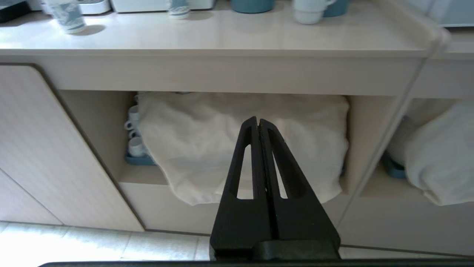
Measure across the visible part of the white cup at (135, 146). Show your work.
True span ≈ 7.4 cm
Endpoints: (132, 138), (139, 157)
Span in pixels = √((139 - 132)² + (157 - 138)²) = 20 px
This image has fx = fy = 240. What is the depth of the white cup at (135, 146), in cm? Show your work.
Depth = focal length · true span / span in pixels = 240 · 7.4 / 20 = 88.8 cm
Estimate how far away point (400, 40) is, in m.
0.476
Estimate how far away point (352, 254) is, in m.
1.008
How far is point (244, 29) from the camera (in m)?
0.555
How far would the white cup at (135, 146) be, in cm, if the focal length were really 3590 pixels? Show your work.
Depth = focal length · true span / span in pixels = 3590 · 7.4 / 20 = 1328.3 cm
